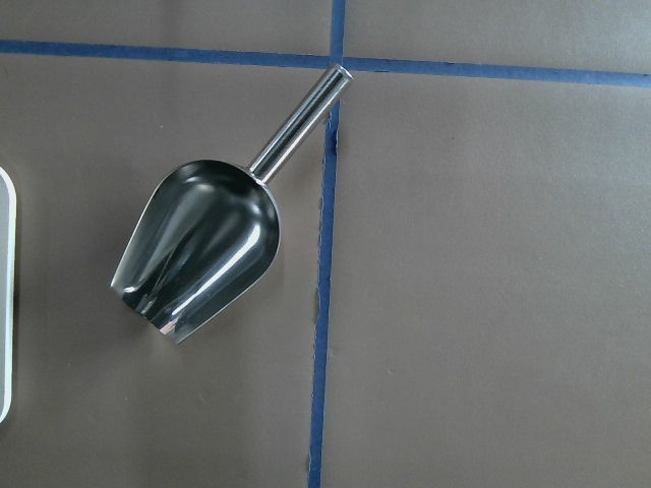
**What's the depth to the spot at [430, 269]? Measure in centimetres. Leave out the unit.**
38

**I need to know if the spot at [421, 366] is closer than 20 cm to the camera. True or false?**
false

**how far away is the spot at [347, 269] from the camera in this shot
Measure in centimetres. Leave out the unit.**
38

